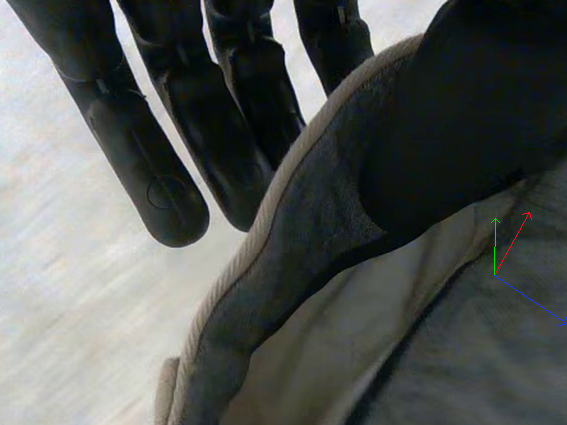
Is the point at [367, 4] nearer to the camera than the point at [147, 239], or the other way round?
the point at [147, 239]
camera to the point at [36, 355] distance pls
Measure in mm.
approx. 514 mm
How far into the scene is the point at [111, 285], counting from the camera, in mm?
approx. 552 mm
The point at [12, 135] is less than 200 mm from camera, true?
no
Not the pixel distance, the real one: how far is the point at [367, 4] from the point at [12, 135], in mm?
approx. 505 mm
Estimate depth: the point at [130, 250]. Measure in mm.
approx. 565 mm
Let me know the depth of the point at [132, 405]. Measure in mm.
approx. 537 mm
